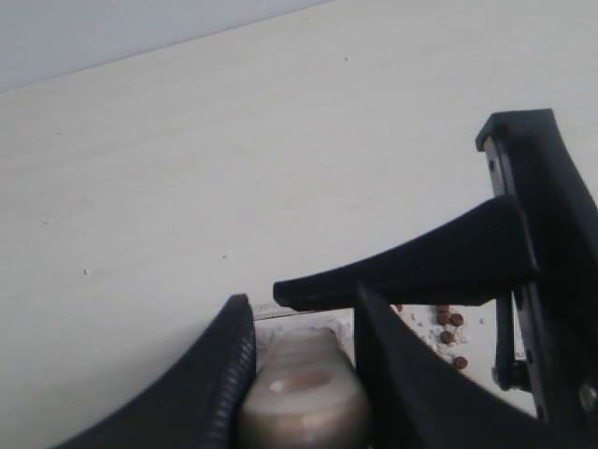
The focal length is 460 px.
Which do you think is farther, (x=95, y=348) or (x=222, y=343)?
(x=95, y=348)

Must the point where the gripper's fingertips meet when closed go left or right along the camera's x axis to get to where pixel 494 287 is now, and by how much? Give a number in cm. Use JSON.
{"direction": "right", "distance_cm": 4.7}

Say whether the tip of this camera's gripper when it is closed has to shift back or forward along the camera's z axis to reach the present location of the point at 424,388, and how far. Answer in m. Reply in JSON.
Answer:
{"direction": "back", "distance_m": 0.046}

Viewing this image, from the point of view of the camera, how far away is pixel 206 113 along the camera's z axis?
0.38 m

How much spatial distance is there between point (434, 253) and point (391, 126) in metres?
0.25

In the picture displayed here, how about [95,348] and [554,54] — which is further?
[554,54]

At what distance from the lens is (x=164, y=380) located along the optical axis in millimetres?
79

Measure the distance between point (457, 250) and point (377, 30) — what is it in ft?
1.08

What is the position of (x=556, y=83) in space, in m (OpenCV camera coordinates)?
(0.199, -0.092, 0.356)

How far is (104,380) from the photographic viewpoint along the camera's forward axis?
29.7cm

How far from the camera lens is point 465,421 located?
0.207 feet

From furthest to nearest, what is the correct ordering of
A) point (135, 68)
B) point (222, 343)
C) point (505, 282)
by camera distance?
point (135, 68) > point (505, 282) > point (222, 343)

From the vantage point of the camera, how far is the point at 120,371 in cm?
29.8

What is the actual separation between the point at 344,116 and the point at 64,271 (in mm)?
239

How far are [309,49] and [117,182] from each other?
7.72 inches

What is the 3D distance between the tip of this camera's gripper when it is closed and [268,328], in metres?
0.18

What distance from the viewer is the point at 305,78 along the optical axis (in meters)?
0.39

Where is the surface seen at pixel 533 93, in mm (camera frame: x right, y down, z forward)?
(181, -85, 355)

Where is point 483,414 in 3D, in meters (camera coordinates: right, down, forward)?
(0.026, 0.029, 0.065)

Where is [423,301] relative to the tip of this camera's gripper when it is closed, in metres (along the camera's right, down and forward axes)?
(0.031, -0.006, 0.001)

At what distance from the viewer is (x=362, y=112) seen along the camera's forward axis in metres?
0.36

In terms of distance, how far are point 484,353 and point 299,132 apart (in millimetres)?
202

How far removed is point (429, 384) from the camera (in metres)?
0.07

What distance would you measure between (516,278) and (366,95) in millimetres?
282

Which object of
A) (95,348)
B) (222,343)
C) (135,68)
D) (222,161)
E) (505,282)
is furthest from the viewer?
(135,68)

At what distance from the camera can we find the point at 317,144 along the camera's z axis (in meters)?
0.36

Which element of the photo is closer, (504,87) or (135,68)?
(504,87)
